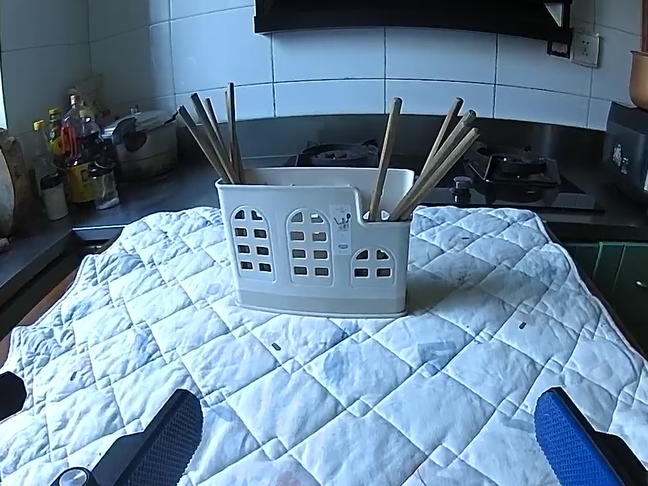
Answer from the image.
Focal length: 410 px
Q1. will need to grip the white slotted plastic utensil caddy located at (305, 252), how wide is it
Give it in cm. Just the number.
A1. 18.6

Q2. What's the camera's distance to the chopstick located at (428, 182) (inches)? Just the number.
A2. 13.7

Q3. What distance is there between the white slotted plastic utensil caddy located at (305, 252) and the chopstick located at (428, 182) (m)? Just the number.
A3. 0.139

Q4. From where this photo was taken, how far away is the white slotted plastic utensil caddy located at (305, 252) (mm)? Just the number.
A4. 405

